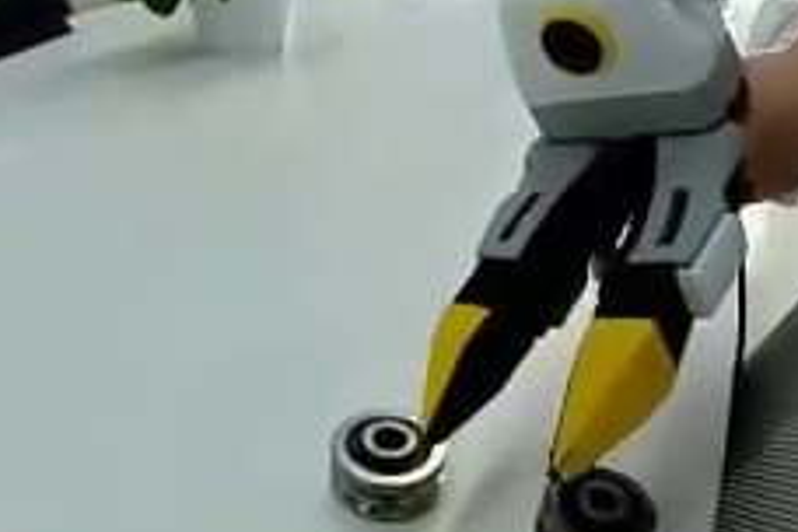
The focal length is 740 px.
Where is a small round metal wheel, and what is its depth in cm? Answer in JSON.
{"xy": [390, 467], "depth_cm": 26.0}
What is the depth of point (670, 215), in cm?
21.5
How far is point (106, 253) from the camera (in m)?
0.43
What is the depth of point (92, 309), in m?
0.38
